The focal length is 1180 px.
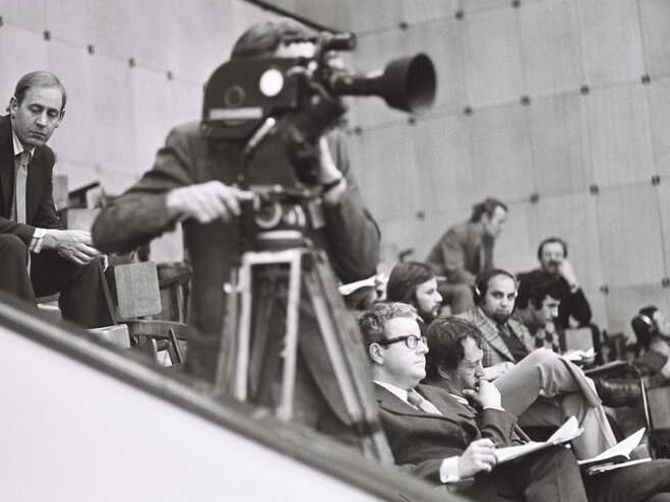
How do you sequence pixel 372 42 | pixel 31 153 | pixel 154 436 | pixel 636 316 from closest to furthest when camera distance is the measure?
pixel 154 436
pixel 31 153
pixel 636 316
pixel 372 42

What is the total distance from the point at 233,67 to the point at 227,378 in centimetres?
58

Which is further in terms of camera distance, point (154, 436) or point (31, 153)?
point (31, 153)

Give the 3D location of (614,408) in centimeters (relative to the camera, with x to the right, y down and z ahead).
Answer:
(113, 63, 475)

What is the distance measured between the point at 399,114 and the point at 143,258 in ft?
13.3

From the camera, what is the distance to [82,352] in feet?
7.06

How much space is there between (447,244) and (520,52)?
221 centimetres

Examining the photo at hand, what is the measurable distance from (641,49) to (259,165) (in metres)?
6.75

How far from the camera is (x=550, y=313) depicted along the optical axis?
5.44 metres

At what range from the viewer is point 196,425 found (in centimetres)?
208

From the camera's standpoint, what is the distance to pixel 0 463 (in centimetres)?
223

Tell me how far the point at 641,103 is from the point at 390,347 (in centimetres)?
558

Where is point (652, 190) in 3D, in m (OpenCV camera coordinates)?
(2.26, -0.43, 8.38)

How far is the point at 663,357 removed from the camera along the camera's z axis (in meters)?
6.54

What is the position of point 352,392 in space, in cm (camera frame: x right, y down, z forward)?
(3, 26, 213)

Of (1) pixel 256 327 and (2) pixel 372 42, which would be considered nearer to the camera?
(1) pixel 256 327

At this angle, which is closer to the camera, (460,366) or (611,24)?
(460,366)

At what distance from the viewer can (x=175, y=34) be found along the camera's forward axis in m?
7.95

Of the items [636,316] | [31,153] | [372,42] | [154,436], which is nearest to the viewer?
[154,436]

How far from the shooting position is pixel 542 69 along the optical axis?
8.76m

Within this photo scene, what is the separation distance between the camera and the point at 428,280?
4.67 meters

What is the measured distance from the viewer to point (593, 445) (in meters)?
4.02

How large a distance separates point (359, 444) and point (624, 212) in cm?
666
